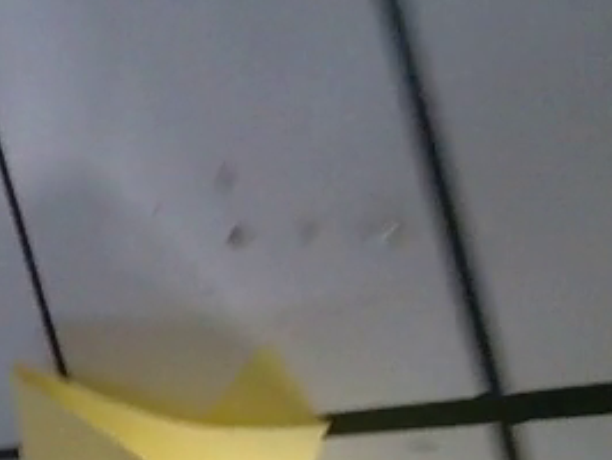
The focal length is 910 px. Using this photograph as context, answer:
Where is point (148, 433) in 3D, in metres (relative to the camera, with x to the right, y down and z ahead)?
(-0.029, 0.037, 0.163)

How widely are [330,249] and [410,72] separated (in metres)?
0.03

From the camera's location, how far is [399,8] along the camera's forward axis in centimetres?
12.1

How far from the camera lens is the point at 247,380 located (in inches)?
5.90

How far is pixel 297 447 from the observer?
0.14 m

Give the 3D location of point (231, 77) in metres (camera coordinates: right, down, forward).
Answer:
(-0.012, -0.023, 0.142)

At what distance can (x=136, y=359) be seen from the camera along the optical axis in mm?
168

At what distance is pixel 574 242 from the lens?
111 mm

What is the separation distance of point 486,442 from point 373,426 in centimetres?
1.9

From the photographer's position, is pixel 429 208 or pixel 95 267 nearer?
pixel 429 208

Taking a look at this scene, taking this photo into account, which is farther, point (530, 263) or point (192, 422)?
point (192, 422)

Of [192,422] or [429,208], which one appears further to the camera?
[192,422]

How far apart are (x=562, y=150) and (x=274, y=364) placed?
5.7 cm

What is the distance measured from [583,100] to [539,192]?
0.01 m

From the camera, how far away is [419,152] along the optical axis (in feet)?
0.40

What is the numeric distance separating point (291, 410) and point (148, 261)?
39 millimetres

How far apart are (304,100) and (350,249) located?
2.2 cm

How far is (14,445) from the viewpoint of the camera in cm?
20.5

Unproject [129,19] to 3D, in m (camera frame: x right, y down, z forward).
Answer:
(-0.030, -0.035, 0.154)

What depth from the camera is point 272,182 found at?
139mm

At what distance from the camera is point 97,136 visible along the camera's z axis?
0.17 m
